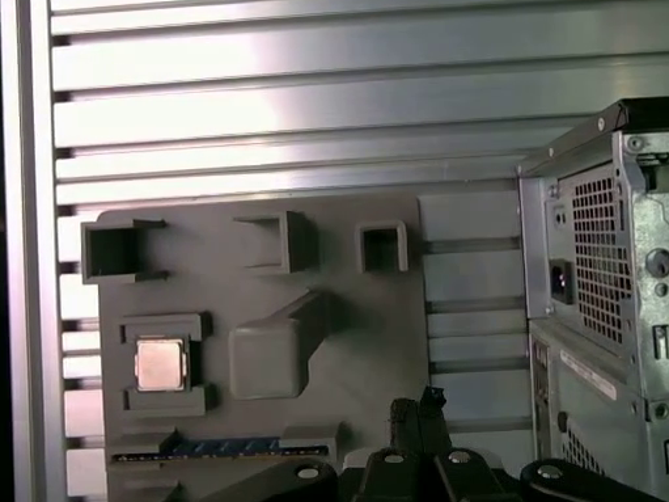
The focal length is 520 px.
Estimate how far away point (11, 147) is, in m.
0.362
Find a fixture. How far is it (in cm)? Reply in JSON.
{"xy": [361, 330], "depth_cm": 34.4}
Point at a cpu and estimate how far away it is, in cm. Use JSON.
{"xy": [161, 363], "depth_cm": 33.4}
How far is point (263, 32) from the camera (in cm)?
35.9
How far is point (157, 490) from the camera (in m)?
0.335
